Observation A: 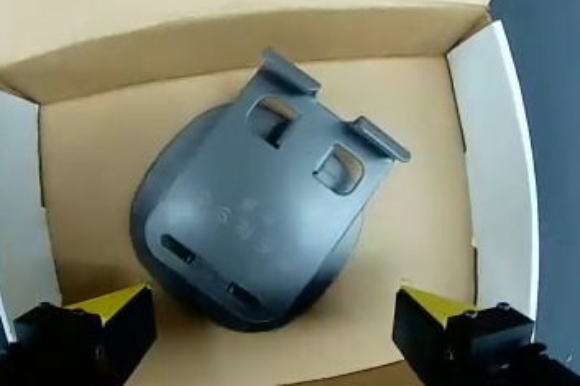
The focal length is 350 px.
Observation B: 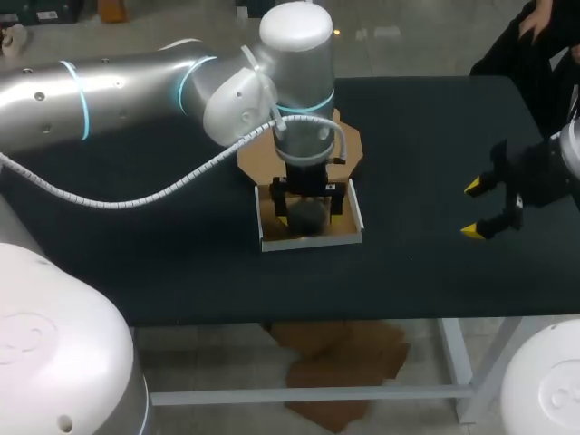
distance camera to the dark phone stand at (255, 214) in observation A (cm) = 10.9
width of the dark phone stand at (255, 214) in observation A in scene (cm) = 8.0
